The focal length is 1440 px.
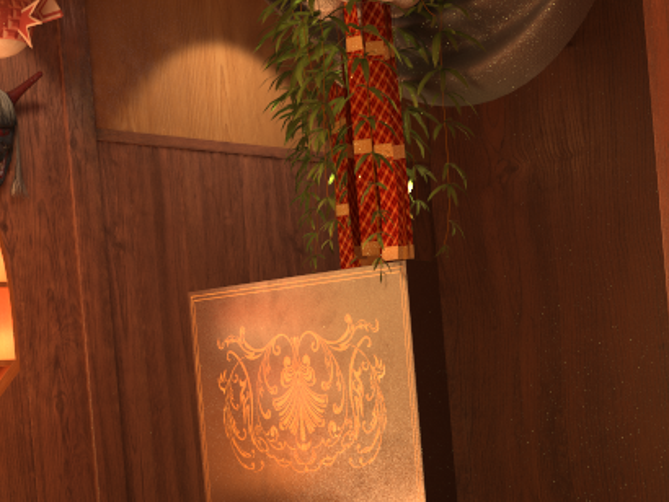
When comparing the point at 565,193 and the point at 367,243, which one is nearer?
the point at 367,243

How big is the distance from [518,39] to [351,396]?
1.06 metres

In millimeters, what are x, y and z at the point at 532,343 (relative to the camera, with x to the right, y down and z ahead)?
(861, 400, 6225)

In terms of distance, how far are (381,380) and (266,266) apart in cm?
199

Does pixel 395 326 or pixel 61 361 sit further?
pixel 61 361

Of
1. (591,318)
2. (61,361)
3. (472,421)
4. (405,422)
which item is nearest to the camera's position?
(405,422)

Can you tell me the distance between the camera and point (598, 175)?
6.02 meters

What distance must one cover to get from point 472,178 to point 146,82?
1686 millimetres

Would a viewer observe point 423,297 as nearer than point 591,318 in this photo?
Yes

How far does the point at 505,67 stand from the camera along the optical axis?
3.95m

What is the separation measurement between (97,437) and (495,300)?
6.81 feet

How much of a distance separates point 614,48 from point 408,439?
8.96ft

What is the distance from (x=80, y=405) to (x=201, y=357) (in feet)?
3.04

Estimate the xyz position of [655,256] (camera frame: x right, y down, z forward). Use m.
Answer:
(1.30, 0.02, 5.83)

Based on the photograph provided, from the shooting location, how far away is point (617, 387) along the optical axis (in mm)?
5928

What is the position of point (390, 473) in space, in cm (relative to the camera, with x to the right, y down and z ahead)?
(15, 60, 383)

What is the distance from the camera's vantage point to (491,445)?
636 centimetres

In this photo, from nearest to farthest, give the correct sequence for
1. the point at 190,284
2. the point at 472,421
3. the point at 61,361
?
the point at 61,361 → the point at 190,284 → the point at 472,421

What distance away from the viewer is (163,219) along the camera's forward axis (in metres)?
5.42

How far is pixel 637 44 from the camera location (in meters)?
5.91

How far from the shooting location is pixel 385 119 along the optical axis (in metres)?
3.98

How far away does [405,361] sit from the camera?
3.81 metres

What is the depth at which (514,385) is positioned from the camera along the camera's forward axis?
6.28 meters
